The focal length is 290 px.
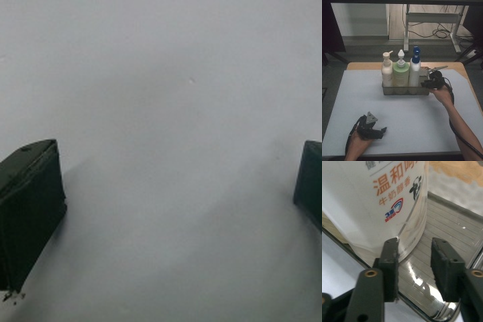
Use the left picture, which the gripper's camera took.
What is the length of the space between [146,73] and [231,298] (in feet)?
0.303

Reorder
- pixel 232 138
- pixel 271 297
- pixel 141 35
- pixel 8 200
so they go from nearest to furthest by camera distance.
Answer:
1. pixel 8 200
2. pixel 271 297
3. pixel 232 138
4. pixel 141 35

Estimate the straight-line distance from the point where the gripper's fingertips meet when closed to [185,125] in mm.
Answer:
17

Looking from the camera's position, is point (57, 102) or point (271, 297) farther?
point (57, 102)

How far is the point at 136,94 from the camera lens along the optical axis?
4.76 inches

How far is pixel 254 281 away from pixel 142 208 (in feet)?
0.141

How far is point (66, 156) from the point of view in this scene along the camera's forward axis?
0.109m

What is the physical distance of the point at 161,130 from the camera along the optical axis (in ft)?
0.374

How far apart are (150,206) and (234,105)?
0.054 m

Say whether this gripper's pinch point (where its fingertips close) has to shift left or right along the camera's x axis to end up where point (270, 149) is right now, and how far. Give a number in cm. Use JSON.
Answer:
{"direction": "right", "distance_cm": 3.2}

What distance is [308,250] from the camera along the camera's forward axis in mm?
96

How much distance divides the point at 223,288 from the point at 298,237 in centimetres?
3.1

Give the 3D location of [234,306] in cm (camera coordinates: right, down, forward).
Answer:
(2.3, 4.5, 8.9)

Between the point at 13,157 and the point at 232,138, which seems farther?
the point at 232,138

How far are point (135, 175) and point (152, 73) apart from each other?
4.7 centimetres

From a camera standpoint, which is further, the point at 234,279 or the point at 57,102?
the point at 57,102

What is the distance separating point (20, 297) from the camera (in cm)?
9.0

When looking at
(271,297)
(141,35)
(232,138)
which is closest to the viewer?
(271,297)

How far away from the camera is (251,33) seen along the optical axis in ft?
0.448

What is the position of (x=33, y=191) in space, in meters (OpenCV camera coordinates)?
(-0.032, 0.008, 0.073)

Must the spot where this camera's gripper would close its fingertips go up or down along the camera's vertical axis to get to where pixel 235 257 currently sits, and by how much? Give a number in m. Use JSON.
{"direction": "down", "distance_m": 0.029}

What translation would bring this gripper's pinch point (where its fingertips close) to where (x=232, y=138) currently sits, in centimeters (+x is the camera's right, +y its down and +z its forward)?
(1.8, -1.1, 0.2)

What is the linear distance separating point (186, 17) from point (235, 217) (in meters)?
0.097

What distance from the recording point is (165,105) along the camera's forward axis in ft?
0.390

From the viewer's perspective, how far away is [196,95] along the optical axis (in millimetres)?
121

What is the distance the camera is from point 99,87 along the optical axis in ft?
0.399

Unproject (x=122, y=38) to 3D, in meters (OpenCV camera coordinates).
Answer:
(-0.017, -0.056, 0.133)
